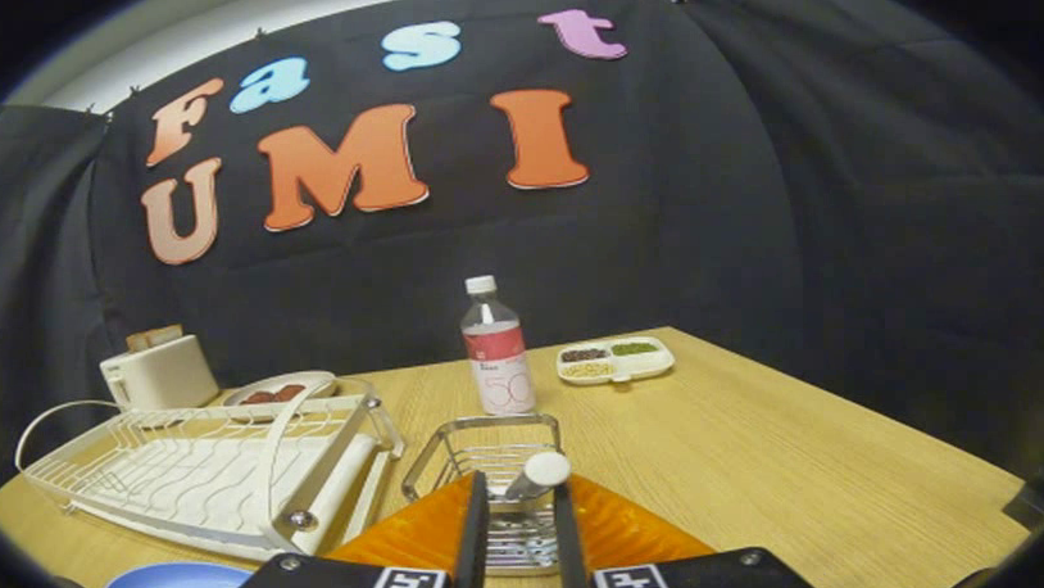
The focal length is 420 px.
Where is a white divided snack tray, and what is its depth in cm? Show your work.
Position in the image: (614, 360)
Edge pixels: (554, 367), (673, 355)
Apparent size = √((673 - 554)² + (367 - 355)²) = 120 px
Real size ≈ 16.7 cm
Depth = focal length · real size / apparent size = 420 · 16.7 / 120 = 58.5 cm
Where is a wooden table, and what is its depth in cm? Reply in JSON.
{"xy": [803, 460], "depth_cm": 27.9}
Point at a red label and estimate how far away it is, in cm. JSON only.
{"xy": [495, 351], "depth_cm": 42.8}
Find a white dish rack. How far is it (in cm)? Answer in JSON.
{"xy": [187, 473], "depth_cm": 34.5}
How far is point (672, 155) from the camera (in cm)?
69.6
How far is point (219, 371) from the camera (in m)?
0.77
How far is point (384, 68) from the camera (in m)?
0.64
